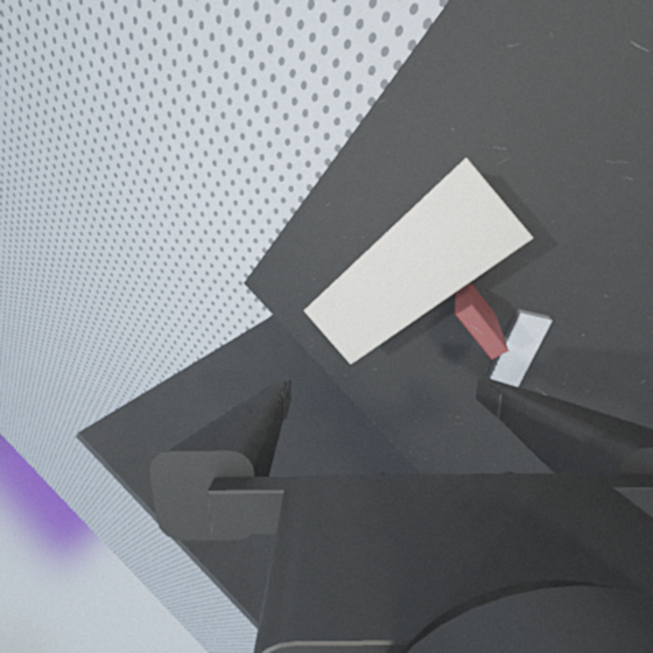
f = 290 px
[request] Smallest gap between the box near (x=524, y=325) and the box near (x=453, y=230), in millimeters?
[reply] 69
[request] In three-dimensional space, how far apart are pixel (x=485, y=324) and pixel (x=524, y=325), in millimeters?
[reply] 95
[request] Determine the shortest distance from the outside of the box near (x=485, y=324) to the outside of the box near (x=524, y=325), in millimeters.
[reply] 19
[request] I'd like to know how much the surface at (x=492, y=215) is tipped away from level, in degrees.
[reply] 0
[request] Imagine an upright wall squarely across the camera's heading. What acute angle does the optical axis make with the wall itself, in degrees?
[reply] 31
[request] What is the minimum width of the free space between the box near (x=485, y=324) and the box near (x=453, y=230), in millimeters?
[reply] 12
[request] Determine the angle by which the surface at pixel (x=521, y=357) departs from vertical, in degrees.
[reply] 90
